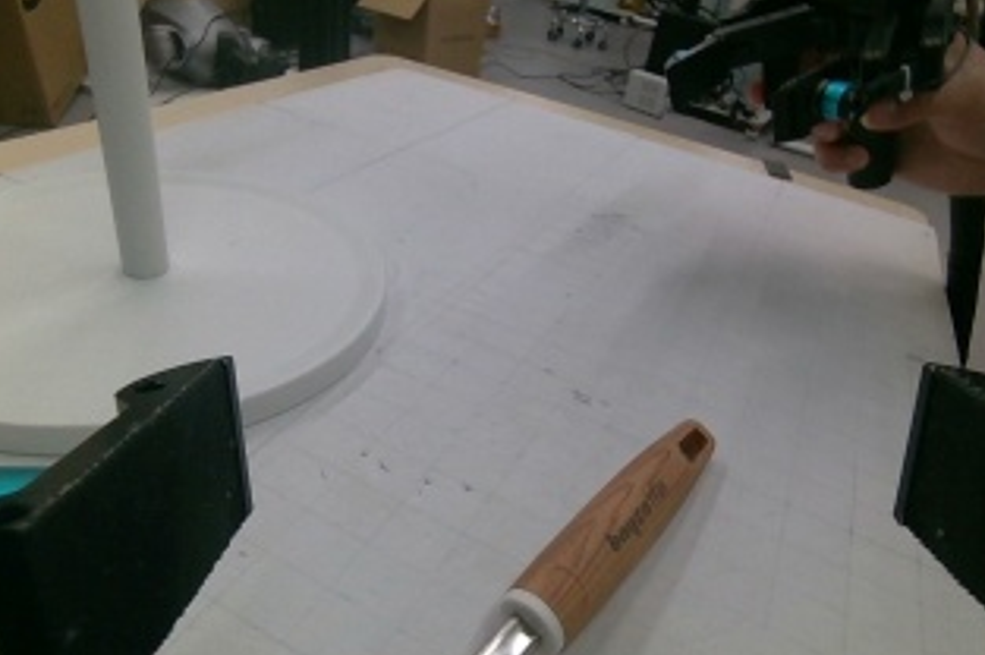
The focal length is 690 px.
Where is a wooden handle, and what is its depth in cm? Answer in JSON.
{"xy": [574, 574], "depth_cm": 18.8}
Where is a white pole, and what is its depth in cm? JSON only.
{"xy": [108, 20], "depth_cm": 24.1}
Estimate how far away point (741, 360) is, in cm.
33.5
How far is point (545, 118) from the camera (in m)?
0.611
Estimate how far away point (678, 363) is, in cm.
32.4
